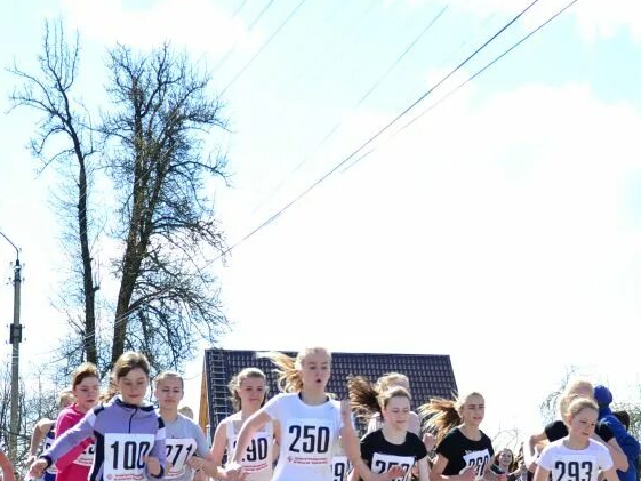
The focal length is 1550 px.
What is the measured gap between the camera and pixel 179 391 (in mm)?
11817

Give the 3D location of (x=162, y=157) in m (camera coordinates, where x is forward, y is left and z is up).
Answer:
(44.81, 4.52, 2.38)

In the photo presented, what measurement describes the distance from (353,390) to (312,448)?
2.59 meters

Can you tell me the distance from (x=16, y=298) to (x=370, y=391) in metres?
33.8

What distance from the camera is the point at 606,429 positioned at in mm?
12969

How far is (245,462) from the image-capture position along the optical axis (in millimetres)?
12296

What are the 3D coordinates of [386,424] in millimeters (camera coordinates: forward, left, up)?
(11879, -510, -1416)

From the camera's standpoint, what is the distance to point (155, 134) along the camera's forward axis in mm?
45192

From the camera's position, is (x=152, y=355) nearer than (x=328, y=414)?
No

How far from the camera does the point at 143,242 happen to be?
147 ft

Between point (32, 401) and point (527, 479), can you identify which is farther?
point (32, 401)

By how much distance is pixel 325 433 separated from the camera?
10.8 meters

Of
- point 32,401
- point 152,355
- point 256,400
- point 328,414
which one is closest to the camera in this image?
point 328,414

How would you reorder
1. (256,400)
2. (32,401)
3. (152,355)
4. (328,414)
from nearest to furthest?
1. (328,414)
2. (256,400)
3. (152,355)
4. (32,401)

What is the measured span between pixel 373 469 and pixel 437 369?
35.8 metres

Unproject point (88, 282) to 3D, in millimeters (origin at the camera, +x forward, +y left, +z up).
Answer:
(45196, 6725, -1233)

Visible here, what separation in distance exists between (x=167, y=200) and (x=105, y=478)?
34.5m

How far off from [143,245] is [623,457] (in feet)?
109

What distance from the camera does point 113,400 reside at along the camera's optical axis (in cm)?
1121

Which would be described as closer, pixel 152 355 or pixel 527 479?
pixel 527 479

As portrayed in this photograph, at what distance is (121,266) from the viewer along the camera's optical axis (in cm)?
4462

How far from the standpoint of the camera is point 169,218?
4487cm

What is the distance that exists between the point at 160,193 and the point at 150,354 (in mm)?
4681
